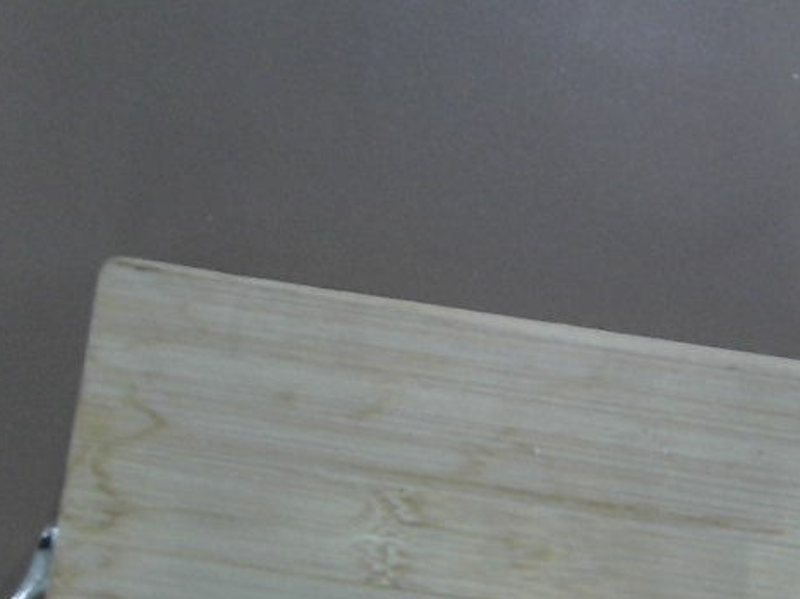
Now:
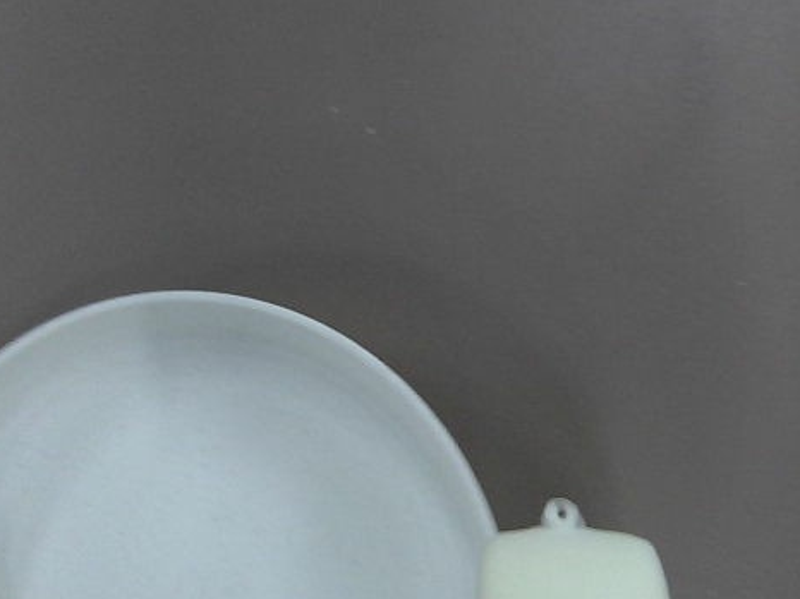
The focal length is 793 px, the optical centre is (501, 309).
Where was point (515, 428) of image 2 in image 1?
out of view
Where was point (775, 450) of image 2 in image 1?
out of view
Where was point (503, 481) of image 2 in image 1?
out of view
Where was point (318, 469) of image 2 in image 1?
out of view
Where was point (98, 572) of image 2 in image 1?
out of view
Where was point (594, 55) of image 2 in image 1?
out of view
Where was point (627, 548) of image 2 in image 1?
moved
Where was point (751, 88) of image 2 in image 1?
out of view
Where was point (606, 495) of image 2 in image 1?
out of view
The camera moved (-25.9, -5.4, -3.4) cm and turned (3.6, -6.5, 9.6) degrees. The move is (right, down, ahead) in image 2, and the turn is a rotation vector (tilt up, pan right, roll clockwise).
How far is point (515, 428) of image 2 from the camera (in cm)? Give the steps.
In image 1: out of view, so can't triangulate
Depth ≈ 25.7 cm
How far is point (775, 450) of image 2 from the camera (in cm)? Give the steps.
In image 1: out of view, so can't triangulate
Depth ≈ 24.9 cm
